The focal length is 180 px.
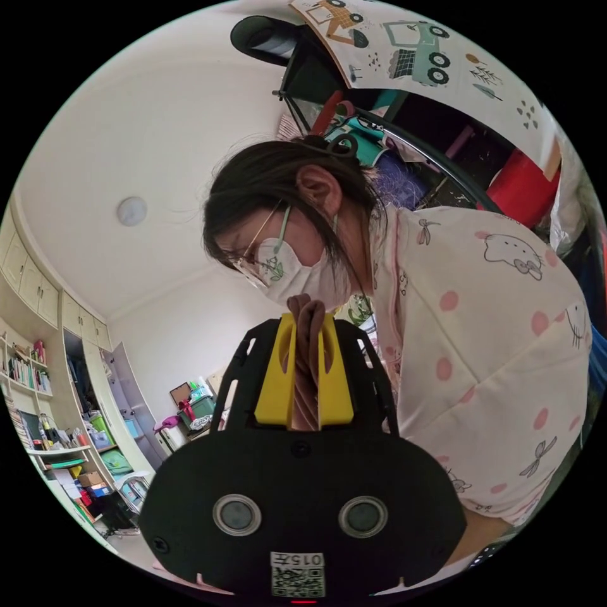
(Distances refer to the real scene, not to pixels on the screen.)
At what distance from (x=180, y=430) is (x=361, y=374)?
2710 millimetres

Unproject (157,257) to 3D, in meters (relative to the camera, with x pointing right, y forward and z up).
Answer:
(-2.206, 2.022, 0.779)

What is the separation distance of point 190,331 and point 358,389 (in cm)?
312.3

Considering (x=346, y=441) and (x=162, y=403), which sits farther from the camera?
(x=162, y=403)

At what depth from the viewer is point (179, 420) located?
1.678 m

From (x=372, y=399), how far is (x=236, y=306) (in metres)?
3.229

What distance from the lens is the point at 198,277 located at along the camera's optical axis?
9.922ft

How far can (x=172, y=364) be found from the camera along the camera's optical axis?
2168mm

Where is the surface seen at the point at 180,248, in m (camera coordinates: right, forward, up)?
(-1.938, 2.243, 0.945)

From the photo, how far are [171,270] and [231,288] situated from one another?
3.769 feet

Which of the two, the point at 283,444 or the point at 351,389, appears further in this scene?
the point at 351,389

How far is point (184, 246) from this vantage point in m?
2.275

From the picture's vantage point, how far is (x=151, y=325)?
228.2 cm

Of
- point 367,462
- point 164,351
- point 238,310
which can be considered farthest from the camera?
point 238,310

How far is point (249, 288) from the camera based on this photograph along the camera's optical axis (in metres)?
3.264

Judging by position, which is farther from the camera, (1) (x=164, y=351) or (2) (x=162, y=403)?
(1) (x=164, y=351)

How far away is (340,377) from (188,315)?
3250 mm

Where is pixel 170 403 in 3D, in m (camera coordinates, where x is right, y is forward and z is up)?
(-1.931, 1.875, -1.320)

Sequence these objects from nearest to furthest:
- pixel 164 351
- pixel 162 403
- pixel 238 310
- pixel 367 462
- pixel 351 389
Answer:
pixel 367 462, pixel 351 389, pixel 162 403, pixel 164 351, pixel 238 310

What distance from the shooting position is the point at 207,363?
2.399 m

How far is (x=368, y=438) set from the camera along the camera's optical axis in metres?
0.047

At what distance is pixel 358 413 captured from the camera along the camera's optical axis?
0.061 metres

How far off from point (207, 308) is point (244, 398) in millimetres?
3228
